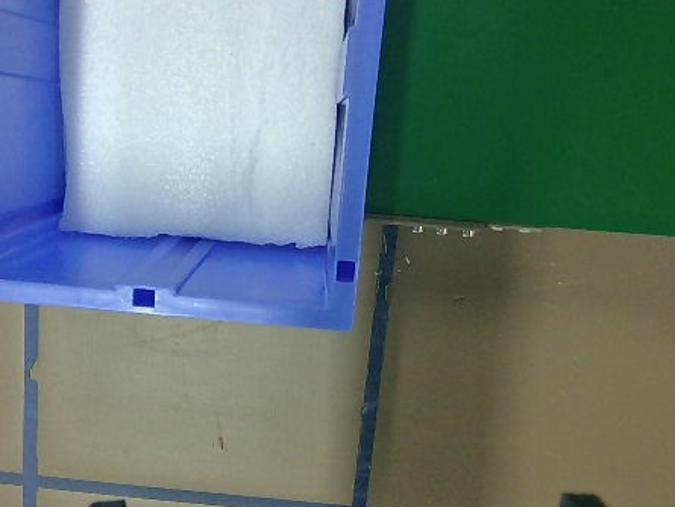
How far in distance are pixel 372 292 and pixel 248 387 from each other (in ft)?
0.36

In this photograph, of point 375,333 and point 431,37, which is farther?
point 375,333

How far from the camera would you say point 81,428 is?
1.606 feet

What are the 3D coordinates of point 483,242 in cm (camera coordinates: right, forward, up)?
(9.5, 47.1, 0.7)

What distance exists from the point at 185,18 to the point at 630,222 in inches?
10.81

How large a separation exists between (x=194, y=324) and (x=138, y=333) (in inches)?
1.57

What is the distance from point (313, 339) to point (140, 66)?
209 mm

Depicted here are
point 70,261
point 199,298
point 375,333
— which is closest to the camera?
point 199,298

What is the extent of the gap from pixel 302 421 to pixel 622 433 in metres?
0.22

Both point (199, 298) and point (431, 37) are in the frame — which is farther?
point (431, 37)

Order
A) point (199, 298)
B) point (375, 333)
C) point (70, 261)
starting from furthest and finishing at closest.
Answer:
point (375, 333), point (70, 261), point (199, 298)

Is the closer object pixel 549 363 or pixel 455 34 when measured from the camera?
pixel 455 34

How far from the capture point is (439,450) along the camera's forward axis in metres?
0.50

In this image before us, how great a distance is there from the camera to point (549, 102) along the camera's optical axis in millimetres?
384

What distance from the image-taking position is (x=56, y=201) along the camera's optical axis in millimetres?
426

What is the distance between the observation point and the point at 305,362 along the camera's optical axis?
48.4 centimetres

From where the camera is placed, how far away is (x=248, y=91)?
1.363 feet

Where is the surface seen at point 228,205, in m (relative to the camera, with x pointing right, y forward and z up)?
(-0.067, 0.429, 0.029)

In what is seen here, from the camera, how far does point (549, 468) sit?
1.652 ft

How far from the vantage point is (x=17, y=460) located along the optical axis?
493 mm

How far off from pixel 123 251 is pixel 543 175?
24.0 centimetres

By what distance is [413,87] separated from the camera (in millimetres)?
380

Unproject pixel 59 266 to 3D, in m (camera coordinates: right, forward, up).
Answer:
(-0.146, 0.362, -0.007)
